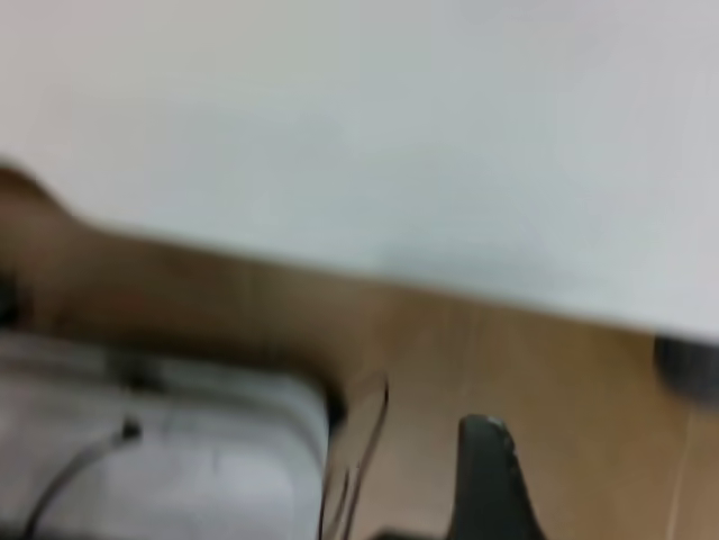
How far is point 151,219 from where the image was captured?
401 mm

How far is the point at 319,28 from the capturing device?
39.0cm

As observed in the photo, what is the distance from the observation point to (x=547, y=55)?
1.291ft

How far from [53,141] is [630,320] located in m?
0.35

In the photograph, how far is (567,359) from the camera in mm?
547

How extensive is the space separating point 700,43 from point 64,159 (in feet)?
1.22

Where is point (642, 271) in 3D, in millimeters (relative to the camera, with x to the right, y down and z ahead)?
(171, -2, 407)

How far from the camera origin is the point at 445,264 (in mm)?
406

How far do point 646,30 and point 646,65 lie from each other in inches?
0.76

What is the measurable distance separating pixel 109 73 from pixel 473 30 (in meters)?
0.21

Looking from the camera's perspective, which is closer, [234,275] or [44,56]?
[44,56]

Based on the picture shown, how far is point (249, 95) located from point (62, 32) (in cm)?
11.0

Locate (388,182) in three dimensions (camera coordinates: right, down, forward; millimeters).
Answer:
(20, -55, 401)

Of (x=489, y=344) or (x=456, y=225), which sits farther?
(x=489, y=344)

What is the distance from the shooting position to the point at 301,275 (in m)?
0.54

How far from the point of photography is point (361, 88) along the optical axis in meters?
0.40

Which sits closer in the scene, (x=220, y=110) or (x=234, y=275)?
(x=220, y=110)

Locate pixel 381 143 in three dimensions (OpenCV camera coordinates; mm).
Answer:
(16, -77, 398)

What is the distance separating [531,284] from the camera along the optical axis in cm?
40.7

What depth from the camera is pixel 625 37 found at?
0.39m

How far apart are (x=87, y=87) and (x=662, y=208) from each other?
0.34 meters
